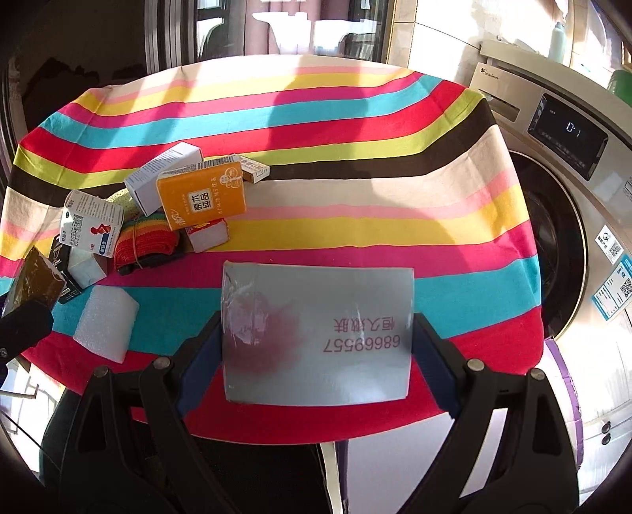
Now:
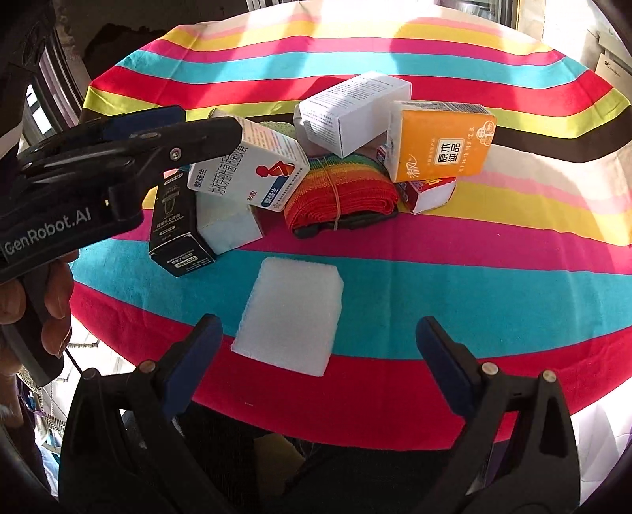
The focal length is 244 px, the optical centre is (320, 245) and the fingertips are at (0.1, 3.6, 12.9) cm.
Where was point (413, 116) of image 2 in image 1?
[164, 182]
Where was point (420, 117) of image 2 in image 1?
[168, 181]
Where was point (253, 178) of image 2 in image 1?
[90, 235]
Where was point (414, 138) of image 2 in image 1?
[169, 197]
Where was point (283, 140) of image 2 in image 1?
[110, 209]
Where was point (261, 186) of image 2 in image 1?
[96, 240]
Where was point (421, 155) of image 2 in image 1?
[179, 208]
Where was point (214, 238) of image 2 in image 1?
[78, 276]
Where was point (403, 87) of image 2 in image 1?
[192, 154]
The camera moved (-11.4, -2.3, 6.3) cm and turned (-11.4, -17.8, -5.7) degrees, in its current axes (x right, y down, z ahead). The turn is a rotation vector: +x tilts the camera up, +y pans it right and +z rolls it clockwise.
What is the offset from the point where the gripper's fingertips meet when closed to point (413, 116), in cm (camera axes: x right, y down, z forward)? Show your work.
Match in image 1: (164, 182)
Lens distortion: too large to triangulate
Depth by eye ~ 11.1 cm
Right of the camera ~ 5.0 cm
Down from the camera ~ -7.0 cm
From the fingertips = (right, down, depth) - fingertips = (5.0, -7.0, 11.1) - (0.1, 3.6, 12.9) = (4.9, -10.6, -1.8) cm
Between the fingers? no
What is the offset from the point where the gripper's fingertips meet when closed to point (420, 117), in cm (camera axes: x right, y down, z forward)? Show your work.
Match in image 1: (168, 181)
Lens distortion: too large to triangulate
Depth by eye ~ 11.1 cm
Right of the camera ~ 5.4 cm
Down from the camera ~ -7.0 cm
From the fingertips = (right, down, depth) - fingertips = (5.4, -7.0, 11.1) - (0.1, 3.6, 12.9) = (5.3, -10.6, -1.8) cm
Between the fingers? no
